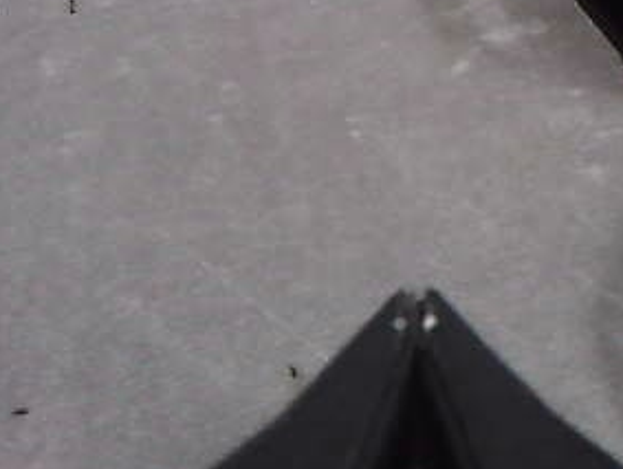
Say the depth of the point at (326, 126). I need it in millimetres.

Approx. 376mm.

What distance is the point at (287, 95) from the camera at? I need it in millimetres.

Approx. 395mm.

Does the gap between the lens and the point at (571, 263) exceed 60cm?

No.

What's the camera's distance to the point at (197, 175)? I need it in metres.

Approx. 0.36m.

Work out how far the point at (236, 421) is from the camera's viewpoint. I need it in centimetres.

Approx. 27cm.

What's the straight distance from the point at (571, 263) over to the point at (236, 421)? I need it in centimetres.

Approx. 11cm.

